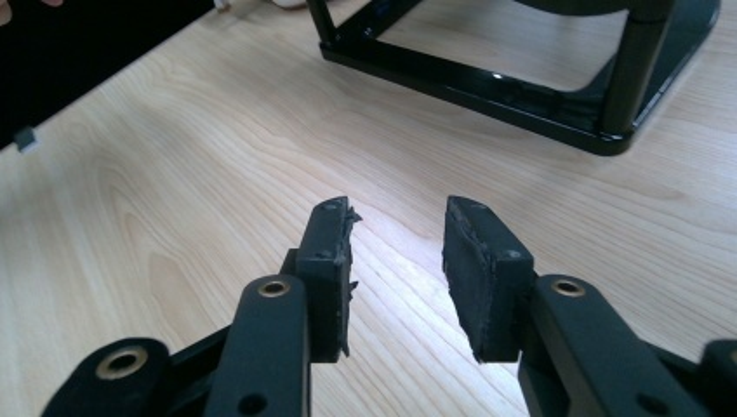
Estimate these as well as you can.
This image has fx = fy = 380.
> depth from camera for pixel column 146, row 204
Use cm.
30 cm
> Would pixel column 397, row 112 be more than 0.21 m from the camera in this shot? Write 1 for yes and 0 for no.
1
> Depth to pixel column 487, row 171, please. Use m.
0.23 m
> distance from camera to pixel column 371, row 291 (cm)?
20 cm
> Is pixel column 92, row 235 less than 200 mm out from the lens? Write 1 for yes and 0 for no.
0
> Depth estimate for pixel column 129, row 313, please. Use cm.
24 cm
